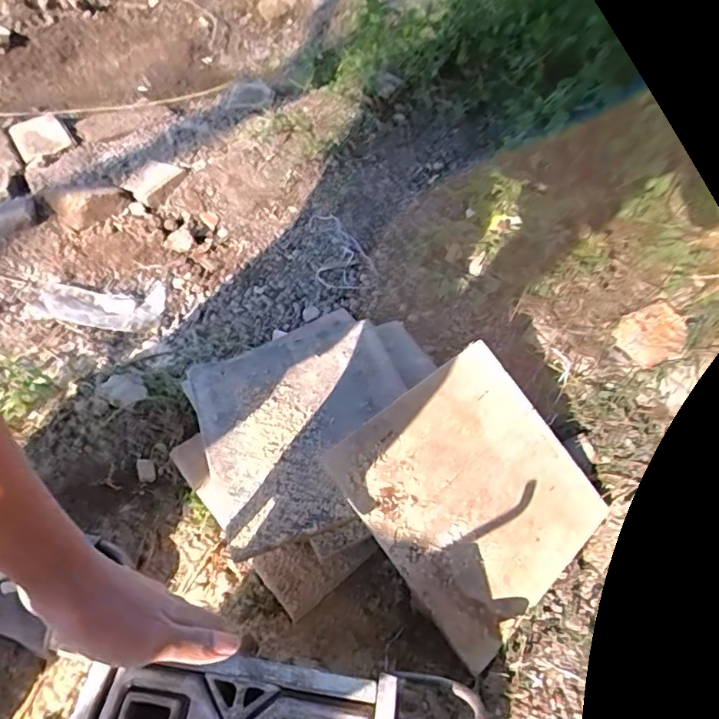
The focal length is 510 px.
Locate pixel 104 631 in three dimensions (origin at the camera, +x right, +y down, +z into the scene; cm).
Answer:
(-15.2, 16.2, 30.5)

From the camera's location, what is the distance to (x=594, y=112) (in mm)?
816

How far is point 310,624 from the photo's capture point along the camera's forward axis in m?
0.52

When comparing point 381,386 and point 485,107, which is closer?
point 381,386

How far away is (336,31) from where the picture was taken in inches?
56.51

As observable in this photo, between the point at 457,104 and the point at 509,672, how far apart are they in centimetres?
102.4

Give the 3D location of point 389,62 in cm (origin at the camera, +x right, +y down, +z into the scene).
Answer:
(6.7, -65.5, 113.0)

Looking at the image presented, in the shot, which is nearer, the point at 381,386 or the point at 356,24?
the point at 381,386

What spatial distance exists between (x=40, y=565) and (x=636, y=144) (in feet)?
3.10

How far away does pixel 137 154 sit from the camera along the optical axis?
1.06 meters

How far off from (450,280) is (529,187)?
0.26 metres

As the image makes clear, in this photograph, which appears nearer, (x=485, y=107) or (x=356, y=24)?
(x=485, y=107)

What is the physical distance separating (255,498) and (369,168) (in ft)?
2.28

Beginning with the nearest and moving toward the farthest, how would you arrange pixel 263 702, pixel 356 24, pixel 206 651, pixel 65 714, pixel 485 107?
pixel 206 651 → pixel 263 702 → pixel 65 714 → pixel 485 107 → pixel 356 24

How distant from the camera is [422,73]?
1045 mm

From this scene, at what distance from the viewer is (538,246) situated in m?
0.78

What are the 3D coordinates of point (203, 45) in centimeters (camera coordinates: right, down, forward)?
(-42.6, -85.6, 139.8)

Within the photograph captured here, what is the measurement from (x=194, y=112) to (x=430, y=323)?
823 millimetres

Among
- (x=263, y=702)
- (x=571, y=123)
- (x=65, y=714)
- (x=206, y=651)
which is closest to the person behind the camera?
(x=206, y=651)

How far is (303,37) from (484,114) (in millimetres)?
682

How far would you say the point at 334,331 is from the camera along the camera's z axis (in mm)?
694

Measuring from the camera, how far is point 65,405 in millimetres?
666

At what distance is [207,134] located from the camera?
1.06 m
